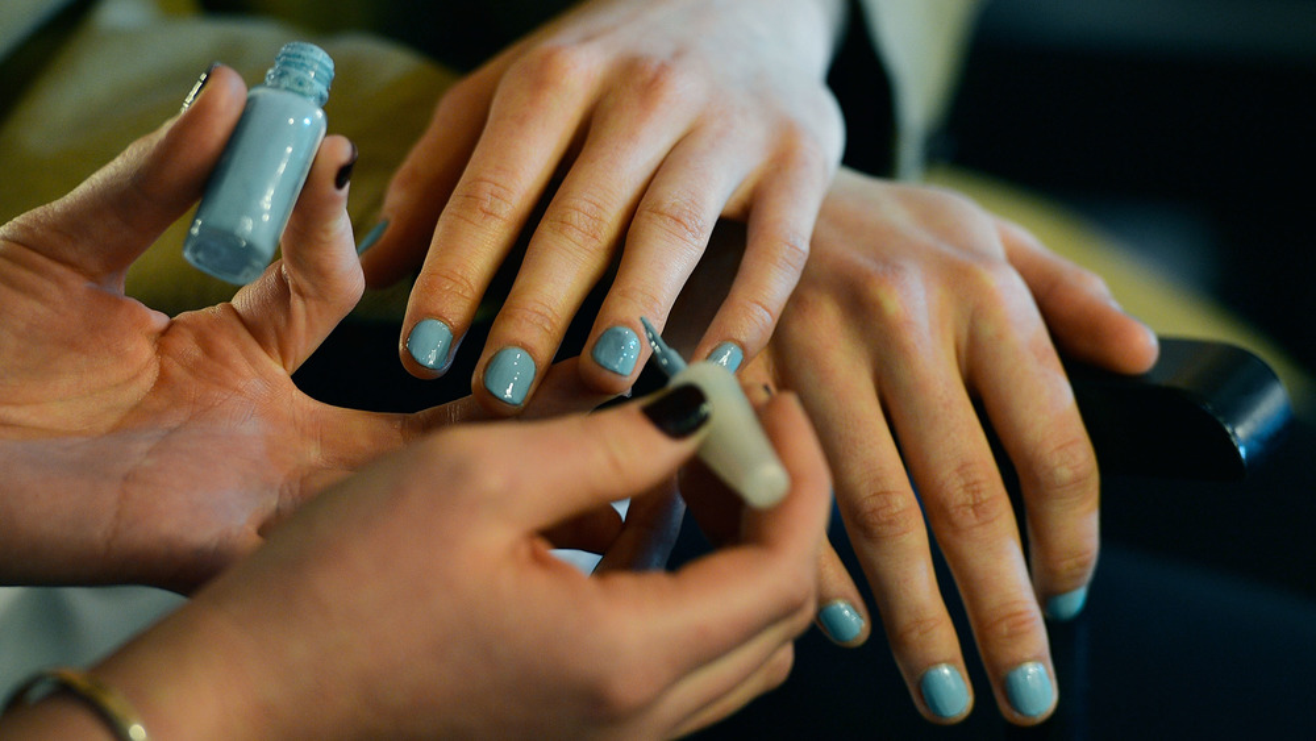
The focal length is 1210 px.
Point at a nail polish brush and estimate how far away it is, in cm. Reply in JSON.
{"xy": [728, 428], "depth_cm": 28.1}
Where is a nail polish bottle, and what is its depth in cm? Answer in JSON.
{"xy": [262, 169], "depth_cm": 28.5}
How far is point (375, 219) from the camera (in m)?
0.413
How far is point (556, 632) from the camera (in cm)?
25.3
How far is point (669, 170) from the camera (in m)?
0.394
